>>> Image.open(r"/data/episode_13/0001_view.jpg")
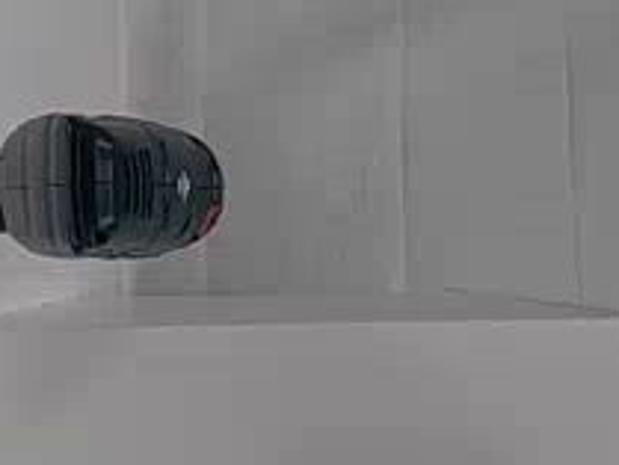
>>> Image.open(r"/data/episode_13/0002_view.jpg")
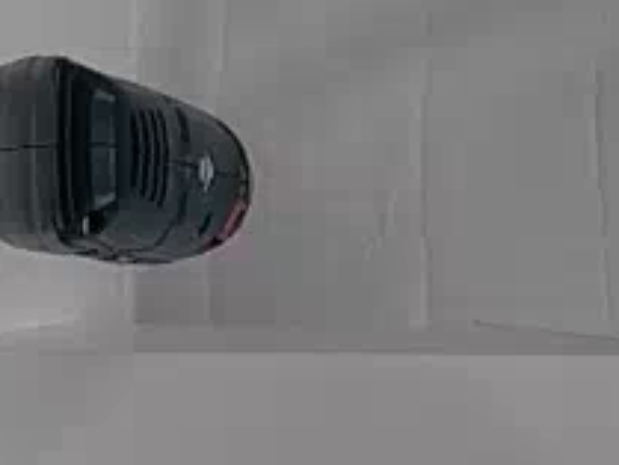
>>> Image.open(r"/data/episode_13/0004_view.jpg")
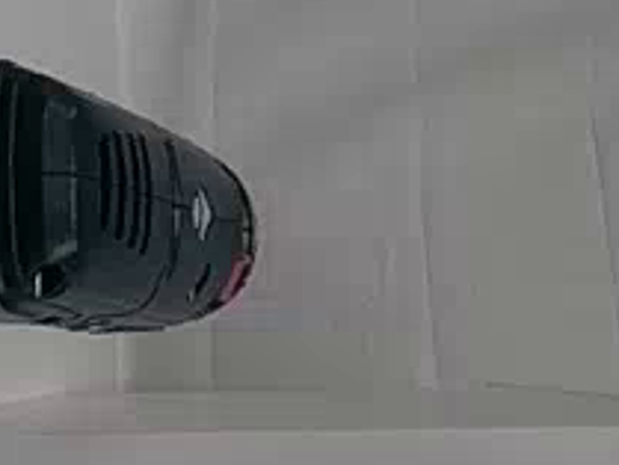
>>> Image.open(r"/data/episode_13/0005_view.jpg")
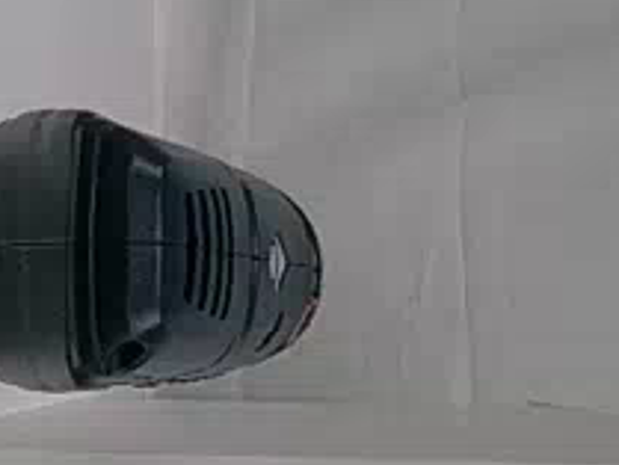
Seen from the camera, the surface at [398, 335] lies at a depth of 85.5 centimetres.
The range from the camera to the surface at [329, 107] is 91.9 centimetres.
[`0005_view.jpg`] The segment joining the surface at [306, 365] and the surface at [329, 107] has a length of 35.7 centimetres.
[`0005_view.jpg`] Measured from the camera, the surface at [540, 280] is 88.1 centimetres away.
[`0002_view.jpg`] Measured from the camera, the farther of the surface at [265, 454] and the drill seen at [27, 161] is the surface at [265, 454].
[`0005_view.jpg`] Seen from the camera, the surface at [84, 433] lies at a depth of 29.7 centimetres.
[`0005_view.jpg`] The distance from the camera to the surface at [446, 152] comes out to 91.3 centimetres.
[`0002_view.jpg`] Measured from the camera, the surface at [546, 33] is 97.5 centimetres away.
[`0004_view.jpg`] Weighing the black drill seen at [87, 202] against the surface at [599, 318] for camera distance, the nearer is the black drill seen at [87, 202].
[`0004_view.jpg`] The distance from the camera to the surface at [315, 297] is 86.8 centimetres.
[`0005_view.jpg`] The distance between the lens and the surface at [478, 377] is 84.9 centimetres.
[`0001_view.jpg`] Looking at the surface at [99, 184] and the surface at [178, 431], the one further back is the surface at [178, 431].
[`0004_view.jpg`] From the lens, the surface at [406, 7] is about 97.6 centimetres away.
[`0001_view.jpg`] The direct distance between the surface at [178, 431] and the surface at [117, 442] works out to 3.5 centimetres.
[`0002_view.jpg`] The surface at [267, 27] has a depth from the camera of 94.2 centimetres.
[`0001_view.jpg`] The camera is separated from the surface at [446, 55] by 99.4 centimetres.
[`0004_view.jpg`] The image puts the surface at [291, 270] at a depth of 87.3 centimetres.
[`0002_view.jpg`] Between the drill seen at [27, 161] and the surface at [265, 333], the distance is 29.4 centimetres.
